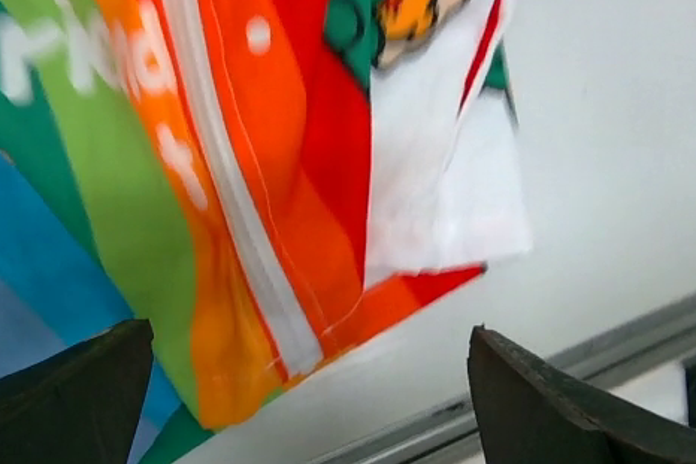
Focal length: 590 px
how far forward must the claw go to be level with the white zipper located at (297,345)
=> Roughly 4.7 centimetres
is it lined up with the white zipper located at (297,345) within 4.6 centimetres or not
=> No
